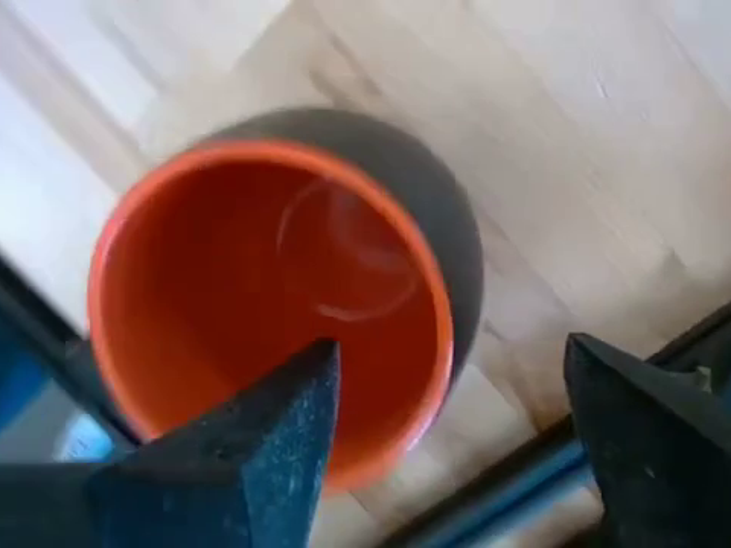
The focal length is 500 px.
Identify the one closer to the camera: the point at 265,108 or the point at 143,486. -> The point at 143,486.
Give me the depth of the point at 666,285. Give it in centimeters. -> About 19.9 centimeters.
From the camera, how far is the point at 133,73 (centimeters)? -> About 22.0 centimeters.
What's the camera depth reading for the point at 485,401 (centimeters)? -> About 22.8 centimeters.
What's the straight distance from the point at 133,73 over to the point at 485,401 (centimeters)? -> About 21.3 centimeters.
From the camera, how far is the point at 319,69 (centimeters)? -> About 20.4 centimeters.
